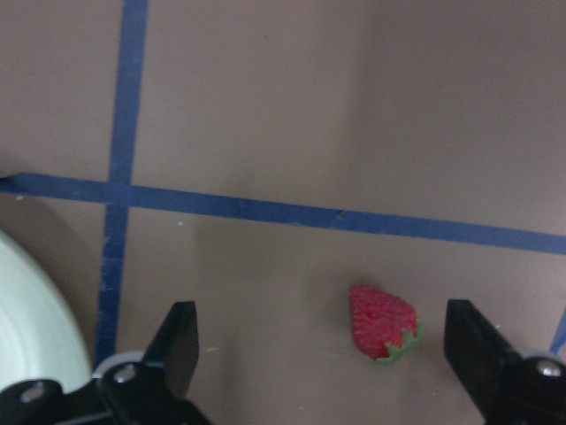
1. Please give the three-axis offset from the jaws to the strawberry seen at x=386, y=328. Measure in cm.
3.1 cm to the right / 1.8 cm down / 2.2 cm forward
